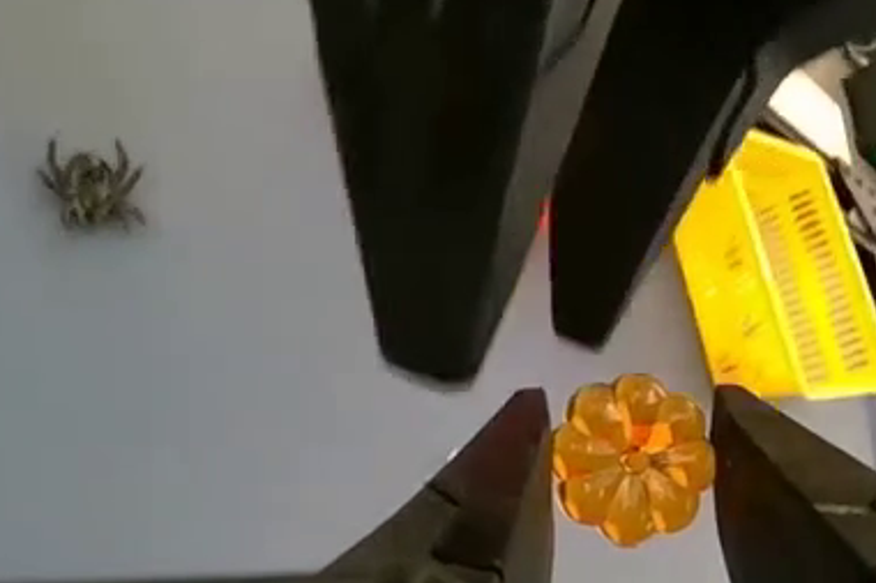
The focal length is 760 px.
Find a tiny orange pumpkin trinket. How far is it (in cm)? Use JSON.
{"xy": [632, 450], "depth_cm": 10.0}
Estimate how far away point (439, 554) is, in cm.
6.2
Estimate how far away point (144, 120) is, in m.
0.247
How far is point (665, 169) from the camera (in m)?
0.117
